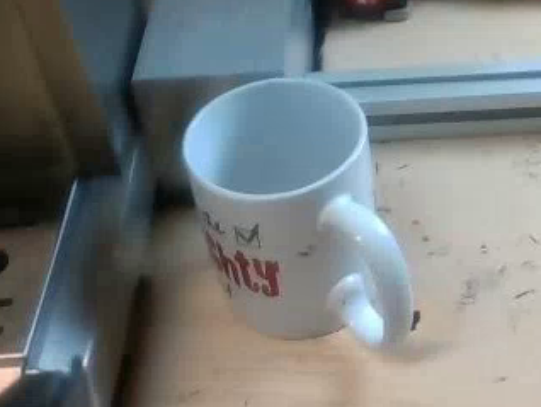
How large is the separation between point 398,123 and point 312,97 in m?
0.109

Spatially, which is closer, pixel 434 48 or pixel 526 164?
pixel 526 164

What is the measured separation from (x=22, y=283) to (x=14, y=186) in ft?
0.220

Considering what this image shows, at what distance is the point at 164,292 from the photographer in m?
0.527

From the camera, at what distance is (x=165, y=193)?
22.30 inches

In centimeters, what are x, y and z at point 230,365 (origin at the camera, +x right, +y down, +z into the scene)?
(-1.8, 7.5, 48.6)

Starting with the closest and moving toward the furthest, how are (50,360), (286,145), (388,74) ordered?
(50,360), (286,145), (388,74)

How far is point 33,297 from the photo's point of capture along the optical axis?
0.457 metres

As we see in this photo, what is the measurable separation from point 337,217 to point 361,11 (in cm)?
27.4

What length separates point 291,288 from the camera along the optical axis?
46.3cm

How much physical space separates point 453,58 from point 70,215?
263mm

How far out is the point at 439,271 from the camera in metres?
0.508

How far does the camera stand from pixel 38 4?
452 millimetres

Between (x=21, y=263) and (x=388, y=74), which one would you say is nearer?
(x=21, y=263)

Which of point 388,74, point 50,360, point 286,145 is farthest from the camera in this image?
point 388,74

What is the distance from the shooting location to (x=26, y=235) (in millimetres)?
487

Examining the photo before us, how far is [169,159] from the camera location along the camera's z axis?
1.806ft

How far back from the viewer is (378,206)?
54.7cm

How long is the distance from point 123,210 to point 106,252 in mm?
28

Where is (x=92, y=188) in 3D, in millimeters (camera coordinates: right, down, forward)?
(-84, -7, 506)

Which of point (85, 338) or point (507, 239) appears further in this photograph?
point (507, 239)

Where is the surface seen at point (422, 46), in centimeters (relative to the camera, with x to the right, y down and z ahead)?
(9.5, -9.8, 64.3)

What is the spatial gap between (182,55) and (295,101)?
7.9 cm
